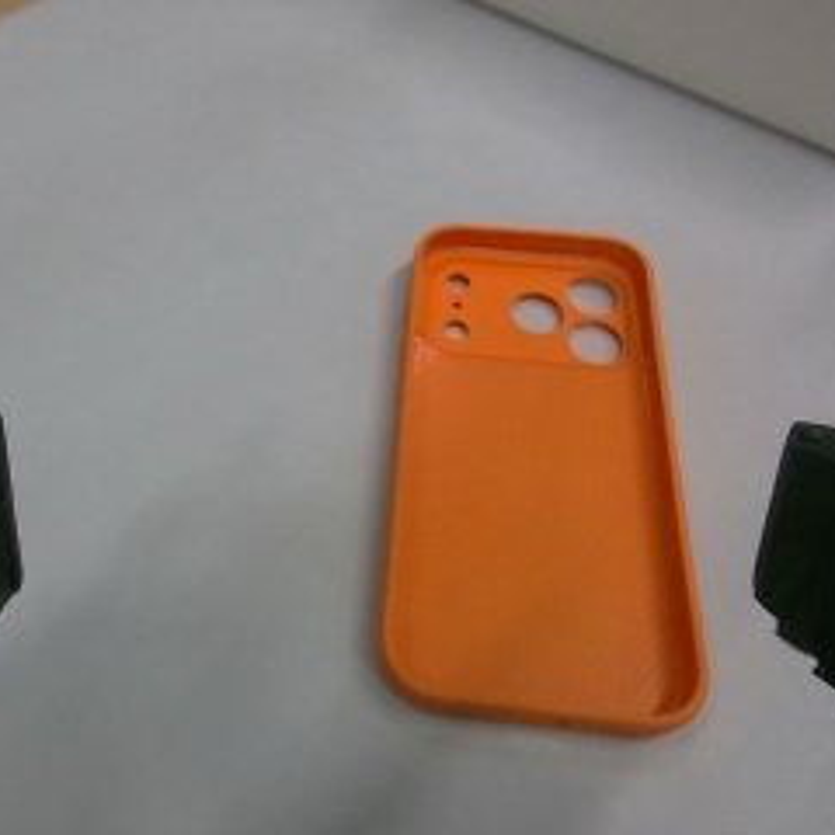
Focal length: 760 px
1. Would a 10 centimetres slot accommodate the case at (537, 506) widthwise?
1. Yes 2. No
1.
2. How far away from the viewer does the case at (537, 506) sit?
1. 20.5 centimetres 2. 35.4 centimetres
1.
